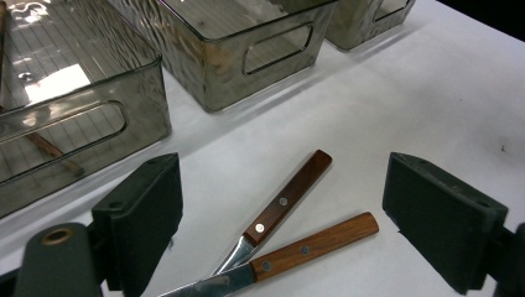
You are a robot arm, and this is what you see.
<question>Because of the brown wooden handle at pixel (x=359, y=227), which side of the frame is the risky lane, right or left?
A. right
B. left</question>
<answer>A</answer>
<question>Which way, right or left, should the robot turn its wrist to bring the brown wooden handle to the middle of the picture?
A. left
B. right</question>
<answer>B</answer>
